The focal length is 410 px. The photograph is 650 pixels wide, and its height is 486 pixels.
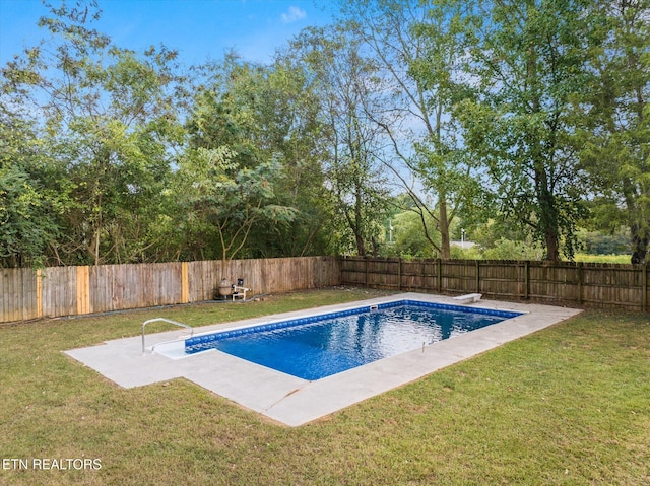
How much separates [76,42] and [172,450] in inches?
411

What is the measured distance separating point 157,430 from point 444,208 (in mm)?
13482

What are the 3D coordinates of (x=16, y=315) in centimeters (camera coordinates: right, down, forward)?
(-632, 148, 842)

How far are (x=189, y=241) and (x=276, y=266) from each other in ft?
9.58

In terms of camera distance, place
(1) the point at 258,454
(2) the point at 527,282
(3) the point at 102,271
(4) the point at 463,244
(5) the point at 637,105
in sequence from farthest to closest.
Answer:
1. (4) the point at 463,244
2. (2) the point at 527,282
3. (3) the point at 102,271
4. (5) the point at 637,105
5. (1) the point at 258,454

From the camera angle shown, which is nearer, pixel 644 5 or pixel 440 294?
pixel 644 5

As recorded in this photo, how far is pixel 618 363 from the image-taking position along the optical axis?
216 inches

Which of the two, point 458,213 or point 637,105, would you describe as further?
point 458,213

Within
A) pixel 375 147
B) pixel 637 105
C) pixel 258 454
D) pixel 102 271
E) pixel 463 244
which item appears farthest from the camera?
pixel 463 244

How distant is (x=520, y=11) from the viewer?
10688mm

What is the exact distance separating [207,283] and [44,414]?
7954mm

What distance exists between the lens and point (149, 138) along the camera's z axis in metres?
10.0

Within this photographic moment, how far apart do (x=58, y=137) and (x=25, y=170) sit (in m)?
0.97

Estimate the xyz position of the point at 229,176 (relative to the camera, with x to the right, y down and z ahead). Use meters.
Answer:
(-2.88, -2.01, 12.34)

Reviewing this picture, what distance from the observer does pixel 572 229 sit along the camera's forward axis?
1108cm

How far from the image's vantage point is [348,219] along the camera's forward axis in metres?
15.5

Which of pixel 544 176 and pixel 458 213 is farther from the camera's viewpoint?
pixel 458 213

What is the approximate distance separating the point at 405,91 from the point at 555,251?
7813 millimetres

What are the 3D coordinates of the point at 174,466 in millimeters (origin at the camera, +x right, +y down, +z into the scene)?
(-1089, 1614, 2965)

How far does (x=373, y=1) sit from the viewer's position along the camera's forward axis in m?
14.7

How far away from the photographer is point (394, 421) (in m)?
3.71

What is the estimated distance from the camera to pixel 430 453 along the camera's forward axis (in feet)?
10.3

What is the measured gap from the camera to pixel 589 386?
15.1 ft
